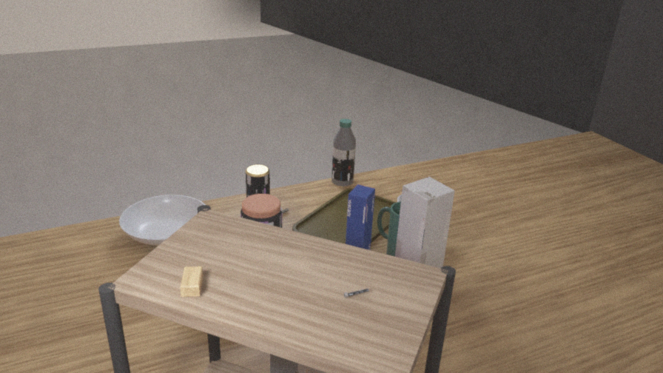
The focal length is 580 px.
Measured from the camera, pixel (408, 234) is 1097 millimetres away.
In this image, the depth of the block seen at (192, 281) is roughly 632 millimetres.
The distance of the box seen at (360, 217) from pixel (368, 275) is about 409 millimetres.
The box seen at (360, 217) has a depth from the camera of 1085 millimetres.
Between the bottle seen at (343, 155) and the block seen at (192, 281), the distance is 867 millimetres.
